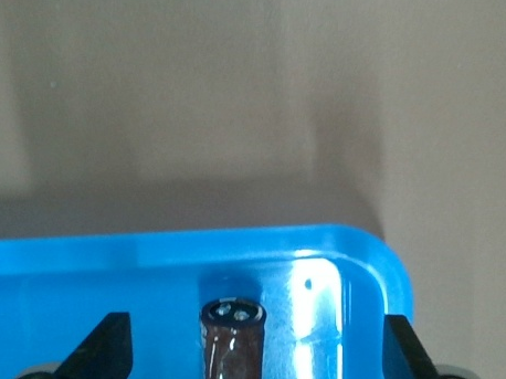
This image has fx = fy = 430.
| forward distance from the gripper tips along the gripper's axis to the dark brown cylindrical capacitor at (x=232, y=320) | 20mm. |
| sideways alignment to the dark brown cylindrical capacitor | Left by 12mm. |
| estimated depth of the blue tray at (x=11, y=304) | 198mm. |
